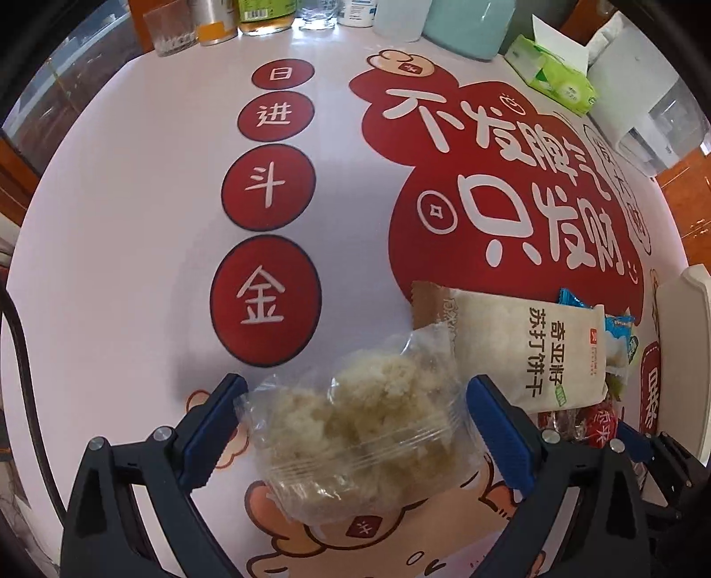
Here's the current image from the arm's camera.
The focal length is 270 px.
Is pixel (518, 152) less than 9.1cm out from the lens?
No.

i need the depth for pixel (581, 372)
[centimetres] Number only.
10.9

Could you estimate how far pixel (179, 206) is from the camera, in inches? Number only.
5.2

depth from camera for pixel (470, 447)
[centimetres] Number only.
9.8

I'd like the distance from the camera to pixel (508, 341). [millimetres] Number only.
114

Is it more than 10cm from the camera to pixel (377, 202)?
Yes.

